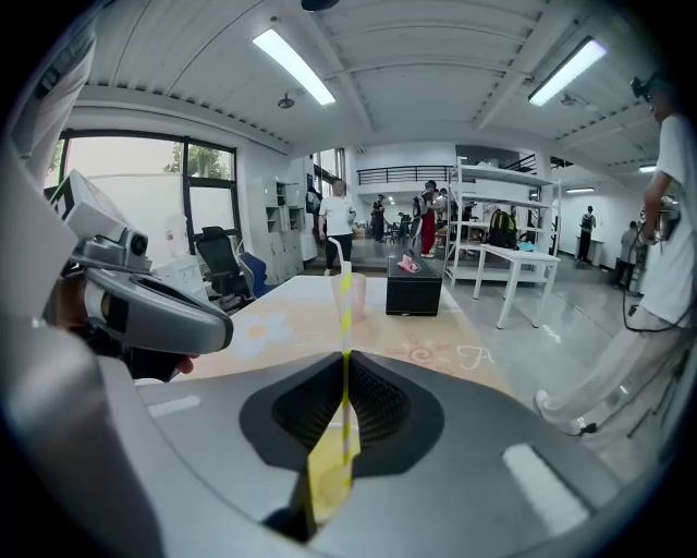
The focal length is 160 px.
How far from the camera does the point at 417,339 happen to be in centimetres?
29.7

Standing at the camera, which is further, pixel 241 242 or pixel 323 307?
pixel 241 242

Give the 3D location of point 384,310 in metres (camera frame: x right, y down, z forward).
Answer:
(0.092, 0.090, 0.414)

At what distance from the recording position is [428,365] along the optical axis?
0.234 m

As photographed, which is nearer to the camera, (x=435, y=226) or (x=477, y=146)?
(x=435, y=226)

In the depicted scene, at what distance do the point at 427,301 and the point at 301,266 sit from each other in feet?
10.991

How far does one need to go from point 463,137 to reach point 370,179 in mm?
3146

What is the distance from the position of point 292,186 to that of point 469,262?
3.724 metres

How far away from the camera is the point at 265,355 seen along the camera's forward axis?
273 millimetres

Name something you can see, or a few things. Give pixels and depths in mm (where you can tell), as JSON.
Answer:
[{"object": "black box", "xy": [414, 288], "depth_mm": 357}, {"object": "thin yellow-and-white striped straw", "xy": [344, 300]}]

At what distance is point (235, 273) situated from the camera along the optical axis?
1985 millimetres

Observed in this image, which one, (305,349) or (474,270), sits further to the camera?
(474,270)

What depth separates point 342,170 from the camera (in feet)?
16.291

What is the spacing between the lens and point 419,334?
31.2 cm

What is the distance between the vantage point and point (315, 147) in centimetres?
298.1

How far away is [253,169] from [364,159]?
12.238 ft

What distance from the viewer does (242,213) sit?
2.546m

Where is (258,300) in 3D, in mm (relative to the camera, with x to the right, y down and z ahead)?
(-294, 82, 496)
